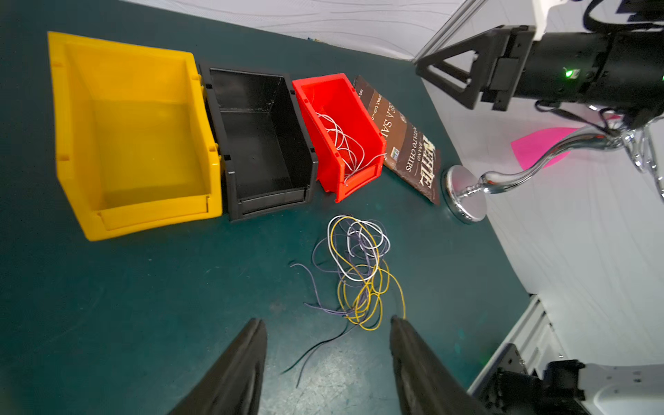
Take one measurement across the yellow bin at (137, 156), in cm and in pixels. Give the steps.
Physical size ≈ 18.5 cm
Opposite edges: (130, 45), (142, 230)
Size in the image = √((142 − 130)² + (230 − 45)²) = 185 px
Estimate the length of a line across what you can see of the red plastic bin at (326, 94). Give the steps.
Physical size ≈ 18.4 cm
Opposite edges: (329, 75), (358, 188)
Size in the image = √((358 − 329)² + (188 − 75)²) = 117 px
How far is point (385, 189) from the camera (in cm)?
47.8
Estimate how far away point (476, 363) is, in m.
0.44
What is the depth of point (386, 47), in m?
0.66
